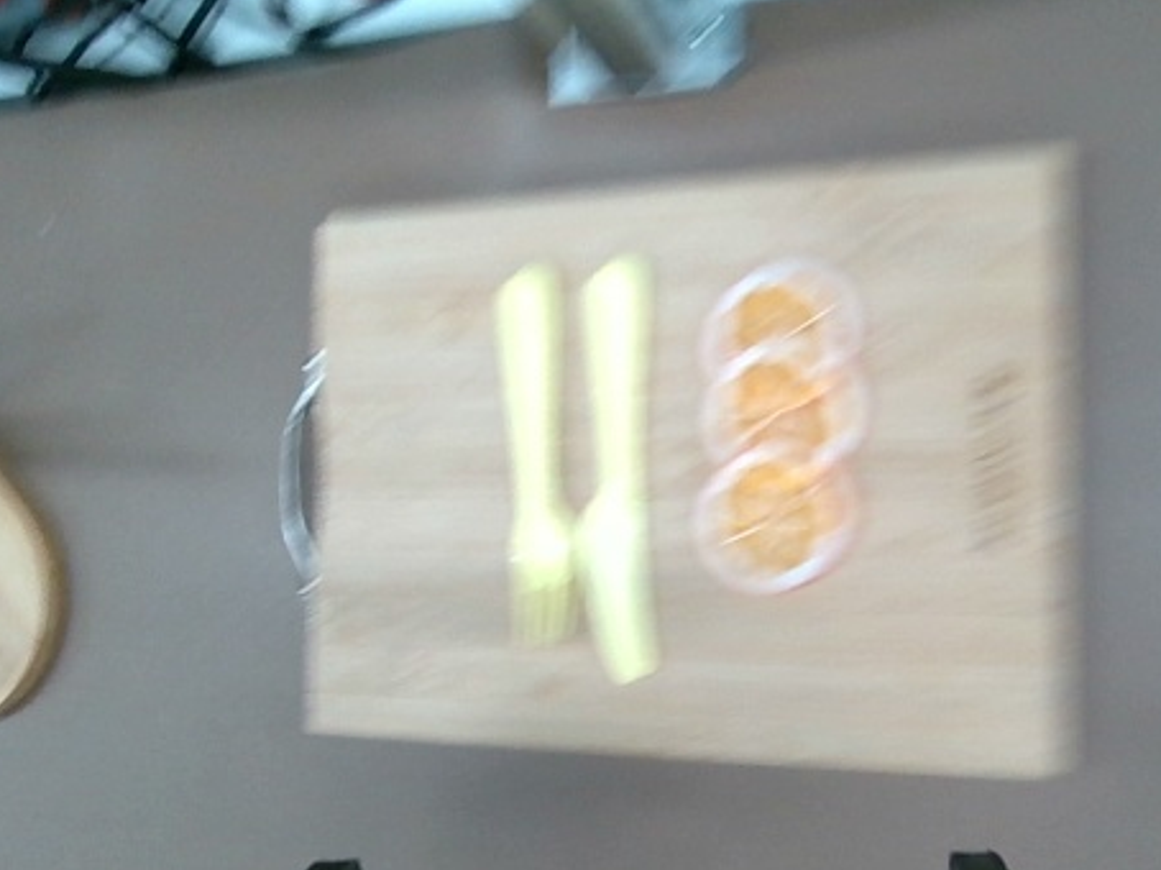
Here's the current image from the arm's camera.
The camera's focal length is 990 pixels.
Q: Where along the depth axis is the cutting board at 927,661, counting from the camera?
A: approximately 38 cm
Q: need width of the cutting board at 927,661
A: approximately 32 cm
